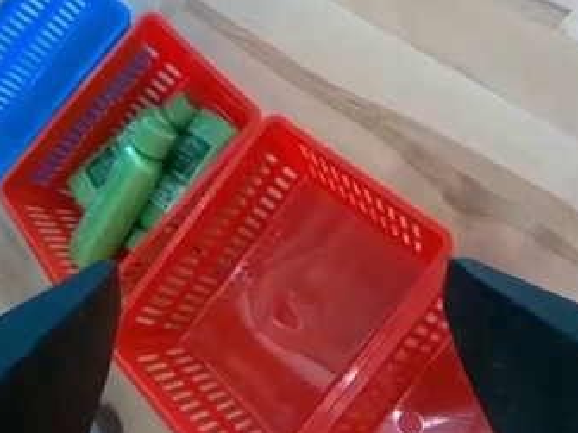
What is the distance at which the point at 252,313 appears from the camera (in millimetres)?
326

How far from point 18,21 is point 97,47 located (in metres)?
0.059

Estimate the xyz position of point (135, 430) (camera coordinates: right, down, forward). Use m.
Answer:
(-0.094, 0.130, 0.338)

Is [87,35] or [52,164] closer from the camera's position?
[52,164]

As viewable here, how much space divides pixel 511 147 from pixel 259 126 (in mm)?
131

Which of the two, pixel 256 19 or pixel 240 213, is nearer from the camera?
pixel 240 213

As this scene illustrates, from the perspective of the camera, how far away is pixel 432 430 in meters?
0.282

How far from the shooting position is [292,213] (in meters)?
0.330

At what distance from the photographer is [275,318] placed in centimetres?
32.2

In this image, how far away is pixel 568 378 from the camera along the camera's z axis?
8.3cm

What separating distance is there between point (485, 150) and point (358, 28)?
0.109m

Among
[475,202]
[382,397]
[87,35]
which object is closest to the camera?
[382,397]

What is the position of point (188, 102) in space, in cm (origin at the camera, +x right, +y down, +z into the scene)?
(-6.4, -7.2, 34.8)

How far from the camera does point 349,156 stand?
32.9 cm

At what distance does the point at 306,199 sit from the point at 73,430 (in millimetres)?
253

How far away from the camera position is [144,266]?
30.2cm

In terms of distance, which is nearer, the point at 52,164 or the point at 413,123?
the point at 413,123

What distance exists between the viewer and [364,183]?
26.1cm

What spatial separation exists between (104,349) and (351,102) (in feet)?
0.870

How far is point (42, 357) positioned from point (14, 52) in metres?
0.401

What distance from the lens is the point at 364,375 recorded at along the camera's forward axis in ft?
0.798

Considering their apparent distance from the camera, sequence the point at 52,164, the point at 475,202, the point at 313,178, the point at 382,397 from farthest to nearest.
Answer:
the point at 52,164
the point at 313,178
the point at 475,202
the point at 382,397

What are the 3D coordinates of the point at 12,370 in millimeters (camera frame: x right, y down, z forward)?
(-33, 18, 65)
